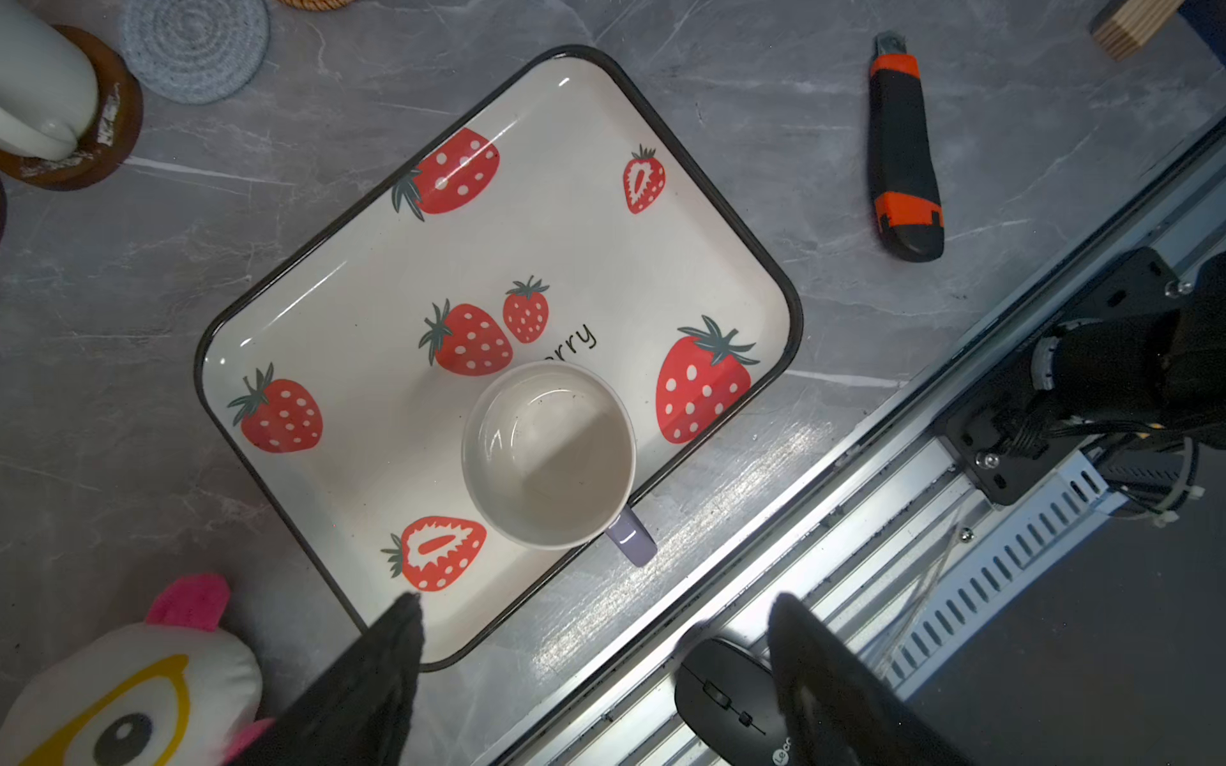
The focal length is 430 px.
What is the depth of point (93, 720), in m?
0.217
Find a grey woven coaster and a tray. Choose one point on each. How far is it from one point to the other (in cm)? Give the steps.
Grey woven coaster: pixel (193, 43), depth ≈ 31.2 cm
Tray: pixel (504, 259), depth ≈ 30.7 cm
Gap in the image plane ≈ 27.2 cm
Depth gap = 31.2 − 30.7 = 0.5 cm
Straight-line distance = √(gap in the image plane² + depth gap²) = √(27.2² + 0.5²) = 27.2 cm
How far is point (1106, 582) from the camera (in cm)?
29.6
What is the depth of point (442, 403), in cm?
29.9
